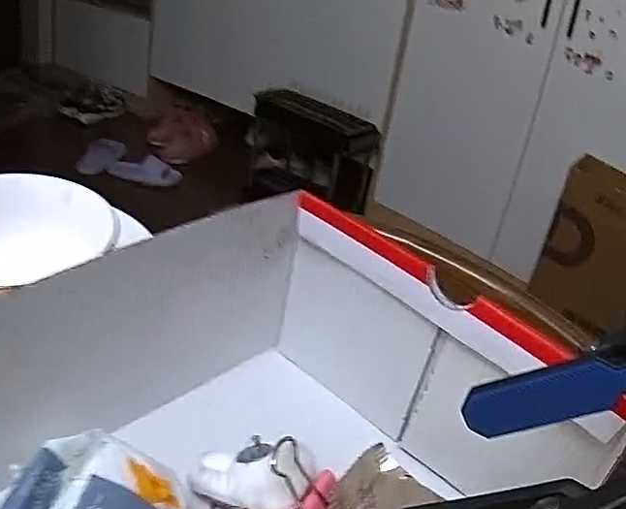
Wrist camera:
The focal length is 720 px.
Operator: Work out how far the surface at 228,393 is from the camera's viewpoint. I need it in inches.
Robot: It's roughly 16 inches from the lens.
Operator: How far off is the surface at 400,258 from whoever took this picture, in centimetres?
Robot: I'd estimate 35 centimetres.
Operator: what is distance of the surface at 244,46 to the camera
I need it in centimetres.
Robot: The surface at 244,46 sits about 227 centimetres away.
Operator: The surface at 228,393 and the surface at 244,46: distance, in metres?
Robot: About 2.03 metres.
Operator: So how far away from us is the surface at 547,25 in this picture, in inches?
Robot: It's 66 inches away.
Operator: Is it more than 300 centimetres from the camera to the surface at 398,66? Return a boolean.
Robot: False
